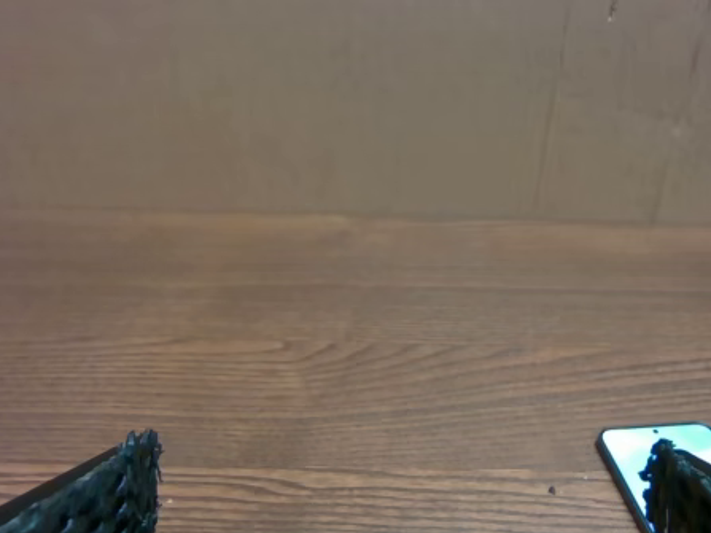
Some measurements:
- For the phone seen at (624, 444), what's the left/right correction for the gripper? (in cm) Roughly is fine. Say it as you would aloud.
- thirteen centimetres right
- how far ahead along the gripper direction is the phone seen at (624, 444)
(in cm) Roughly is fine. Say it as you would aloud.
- seventeen centimetres
